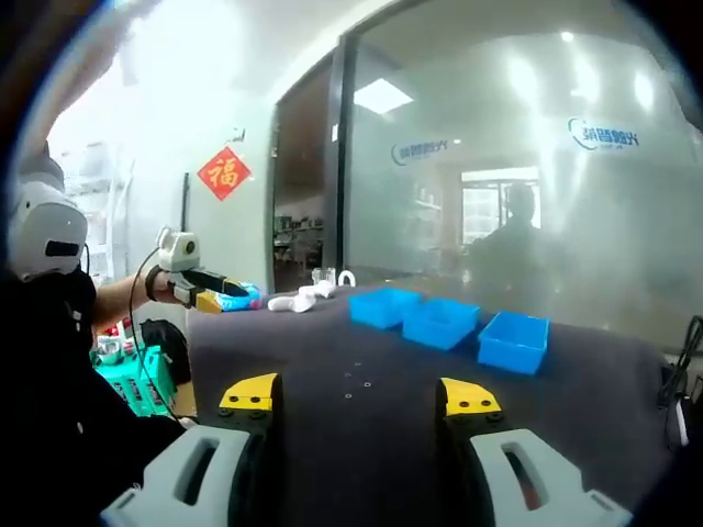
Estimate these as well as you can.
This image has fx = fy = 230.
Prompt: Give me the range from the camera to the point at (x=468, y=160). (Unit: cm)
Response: 60.8 centimetres.

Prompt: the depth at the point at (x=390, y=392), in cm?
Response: Around 28.1 centimetres.

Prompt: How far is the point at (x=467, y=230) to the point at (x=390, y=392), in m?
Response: The distance is about 0.541 metres.

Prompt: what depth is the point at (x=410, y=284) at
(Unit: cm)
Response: Its depth is about 83.0 centimetres.

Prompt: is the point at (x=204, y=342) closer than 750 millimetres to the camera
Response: yep

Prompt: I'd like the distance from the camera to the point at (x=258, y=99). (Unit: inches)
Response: Roughly 57.3 inches.

